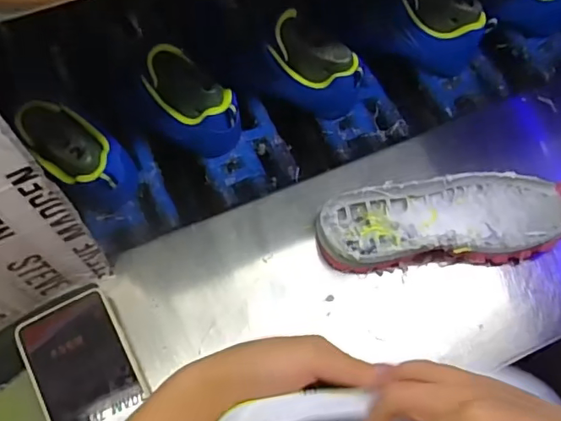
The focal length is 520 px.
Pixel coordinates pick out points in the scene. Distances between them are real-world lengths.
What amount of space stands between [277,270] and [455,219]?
0.18 meters

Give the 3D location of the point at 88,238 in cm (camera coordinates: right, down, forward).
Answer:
(-16.2, 2.4, 44.6)

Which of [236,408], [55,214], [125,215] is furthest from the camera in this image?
[125,215]

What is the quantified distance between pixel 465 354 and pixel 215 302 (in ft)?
0.76

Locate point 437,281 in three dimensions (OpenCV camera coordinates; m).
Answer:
(0.149, 0.068, 0.488)

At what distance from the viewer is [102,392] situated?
44.4 centimetres

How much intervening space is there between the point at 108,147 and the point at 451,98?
39.2 centimetres

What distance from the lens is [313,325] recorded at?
0.47m

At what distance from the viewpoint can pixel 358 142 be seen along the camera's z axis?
59.8 cm

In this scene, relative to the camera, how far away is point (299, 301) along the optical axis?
1.582 ft

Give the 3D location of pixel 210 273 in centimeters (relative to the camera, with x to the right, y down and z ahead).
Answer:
(-6.6, 6.0, 49.7)

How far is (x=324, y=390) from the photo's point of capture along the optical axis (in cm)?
32.6

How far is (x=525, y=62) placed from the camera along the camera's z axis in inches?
25.24

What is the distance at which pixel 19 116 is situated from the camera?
19.49 inches

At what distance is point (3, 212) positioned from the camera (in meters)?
0.38

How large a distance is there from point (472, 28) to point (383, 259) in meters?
0.28

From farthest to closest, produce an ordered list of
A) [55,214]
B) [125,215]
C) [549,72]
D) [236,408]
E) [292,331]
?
[549,72] > [125,215] > [292,331] > [55,214] > [236,408]

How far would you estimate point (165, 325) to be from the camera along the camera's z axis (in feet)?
1.57

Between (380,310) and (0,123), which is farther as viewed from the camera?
(380,310)

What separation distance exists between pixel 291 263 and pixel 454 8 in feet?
1.10

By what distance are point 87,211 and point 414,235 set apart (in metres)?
0.34

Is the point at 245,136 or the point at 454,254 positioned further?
the point at 245,136

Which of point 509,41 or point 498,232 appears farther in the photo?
point 509,41
